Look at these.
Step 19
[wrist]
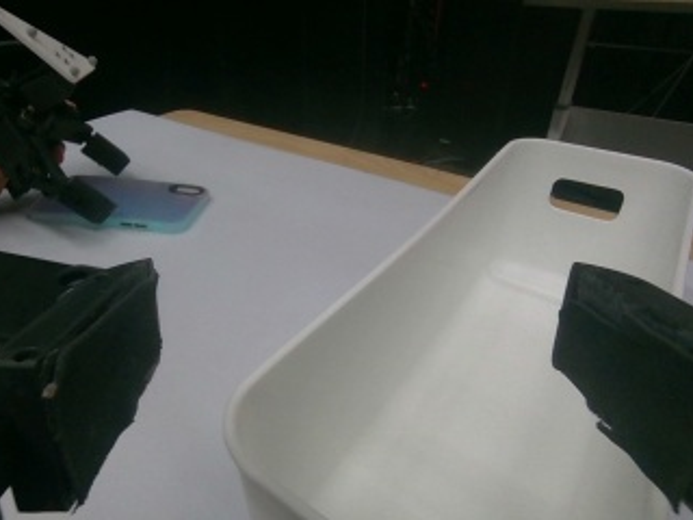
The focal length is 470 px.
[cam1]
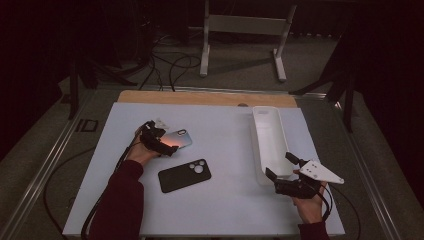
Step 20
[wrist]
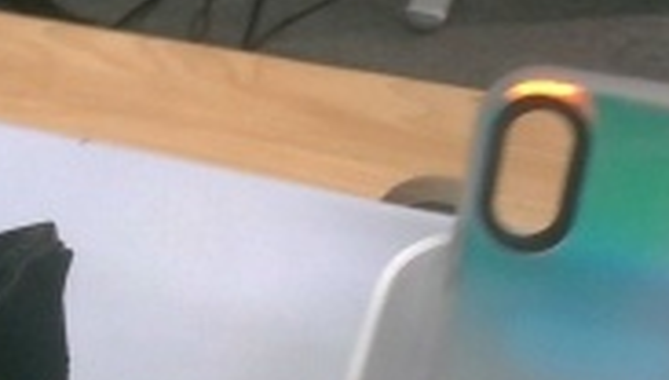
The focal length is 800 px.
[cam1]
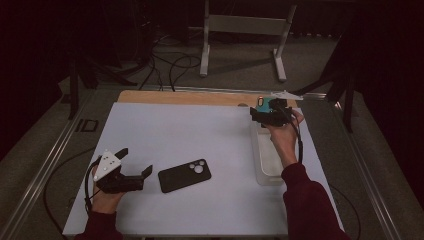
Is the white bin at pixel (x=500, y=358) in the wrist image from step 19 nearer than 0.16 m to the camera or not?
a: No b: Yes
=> a: No
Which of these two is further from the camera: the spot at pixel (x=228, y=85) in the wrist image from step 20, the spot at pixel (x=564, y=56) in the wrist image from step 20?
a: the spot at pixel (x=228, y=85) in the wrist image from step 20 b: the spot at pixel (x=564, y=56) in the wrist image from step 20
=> b: the spot at pixel (x=564, y=56) in the wrist image from step 20
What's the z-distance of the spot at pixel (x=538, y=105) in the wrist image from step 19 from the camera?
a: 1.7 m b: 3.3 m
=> a: 1.7 m
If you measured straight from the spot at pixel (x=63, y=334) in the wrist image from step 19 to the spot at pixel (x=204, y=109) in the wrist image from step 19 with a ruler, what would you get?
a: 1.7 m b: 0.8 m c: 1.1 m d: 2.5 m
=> a: 1.7 m
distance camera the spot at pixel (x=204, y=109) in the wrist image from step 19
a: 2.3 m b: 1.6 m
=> b: 1.6 m
